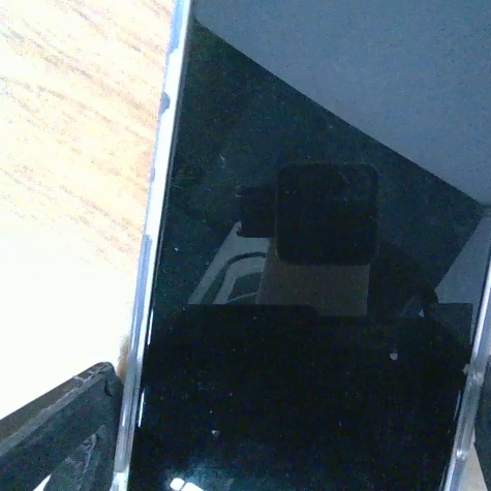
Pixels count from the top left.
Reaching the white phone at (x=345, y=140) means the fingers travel 1.1 centimetres right, 5.3 centimetres up and 1.8 centimetres forward.
